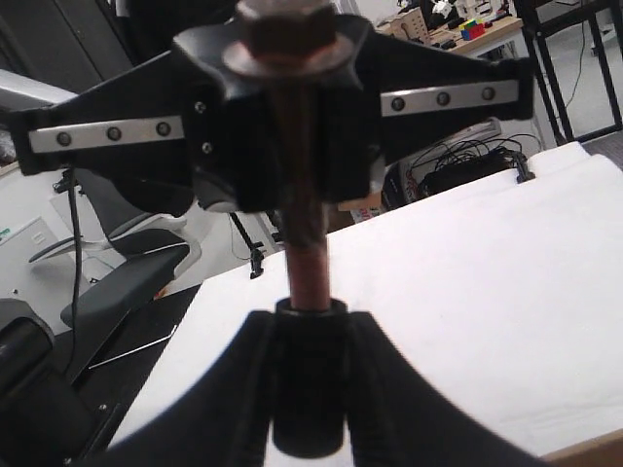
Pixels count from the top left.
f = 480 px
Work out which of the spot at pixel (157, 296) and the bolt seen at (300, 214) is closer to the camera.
The bolt seen at (300, 214).
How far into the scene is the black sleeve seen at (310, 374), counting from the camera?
10.2cm.
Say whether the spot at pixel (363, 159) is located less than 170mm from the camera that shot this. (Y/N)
Y.
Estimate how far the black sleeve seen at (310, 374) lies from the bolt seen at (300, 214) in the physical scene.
3.4cm.
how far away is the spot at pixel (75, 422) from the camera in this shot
51.8cm.
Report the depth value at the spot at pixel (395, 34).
195.1cm.
